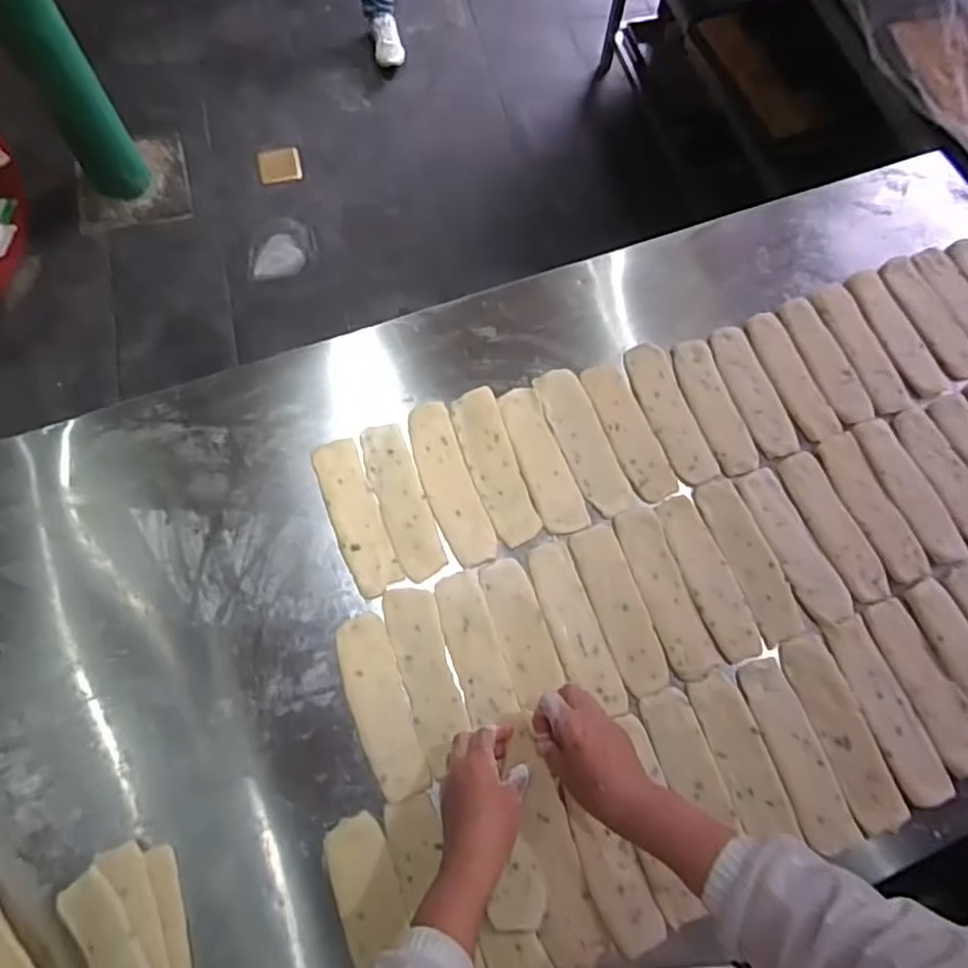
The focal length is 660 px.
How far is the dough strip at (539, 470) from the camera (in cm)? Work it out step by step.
Edges: (511, 391), (573, 532)
Physical size ≈ 18.9 cm
Size in pixels = √((573 - 511)² + (532 - 391)²) = 154 px
Depth = focal length · physical size / size in pixels = 660 · 18.9 / 154 = 81.0 cm
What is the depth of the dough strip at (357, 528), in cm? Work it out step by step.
Edges: (327, 443), (382, 593)
Physical size ≈ 18.6 cm
Size in pixels = √((382 - 327)² + (593 - 443)²) = 160 px
Depth = focal length · physical size / size in pixels = 660 · 18.6 / 160 = 76.7 cm
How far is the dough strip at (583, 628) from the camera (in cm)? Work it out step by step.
Edges: (543, 542), (615, 714)
Physical size ≈ 20.7 cm
Size in pixels = √((615 - 543)² + (714 - 542)²) = 186 px
Depth = focal length · physical size / size in pixels = 660 · 20.7 / 186 = 73.5 cm
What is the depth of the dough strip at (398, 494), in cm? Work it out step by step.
Edges: (374, 427), (427, 579)
Physical size ≈ 18.9 cm
Size in pixels = √((427 - 374)² + (579 - 427)²) = 161 px
Depth = focal length · physical size / size in pixels = 660 · 18.9 / 161 = 77.5 cm
